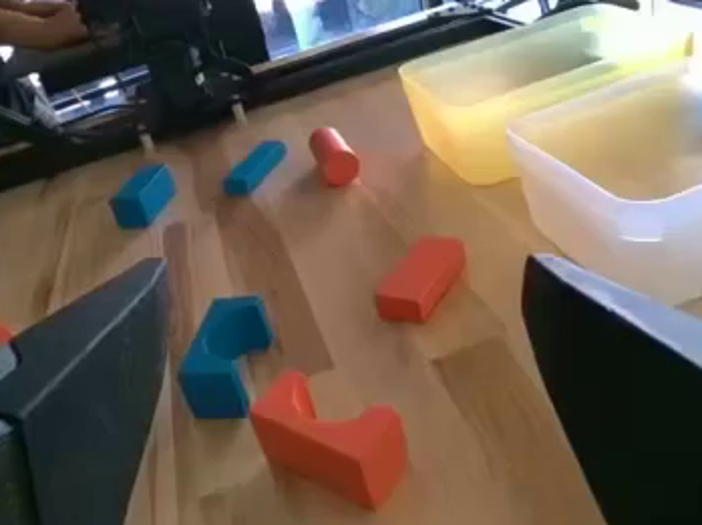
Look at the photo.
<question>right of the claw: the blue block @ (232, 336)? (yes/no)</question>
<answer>no</answer>
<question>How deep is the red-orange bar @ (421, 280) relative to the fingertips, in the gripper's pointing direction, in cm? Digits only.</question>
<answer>22.5</answer>
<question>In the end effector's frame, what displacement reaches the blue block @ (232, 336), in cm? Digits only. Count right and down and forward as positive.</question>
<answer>(-4.3, 15.8, 21.2)</answer>
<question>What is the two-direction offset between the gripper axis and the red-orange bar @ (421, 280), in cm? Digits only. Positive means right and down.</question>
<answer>(6.2, 12.9)</answer>
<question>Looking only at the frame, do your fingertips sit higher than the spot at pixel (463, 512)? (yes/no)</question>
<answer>yes</answer>
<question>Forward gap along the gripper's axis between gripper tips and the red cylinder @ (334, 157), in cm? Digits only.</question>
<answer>39.5</answer>
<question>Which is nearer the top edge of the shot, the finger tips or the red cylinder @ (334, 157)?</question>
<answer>the red cylinder @ (334, 157)</answer>
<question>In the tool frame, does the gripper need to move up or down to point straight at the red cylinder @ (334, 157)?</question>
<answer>down</answer>
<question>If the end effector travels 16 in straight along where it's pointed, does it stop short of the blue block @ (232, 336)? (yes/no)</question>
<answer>no</answer>
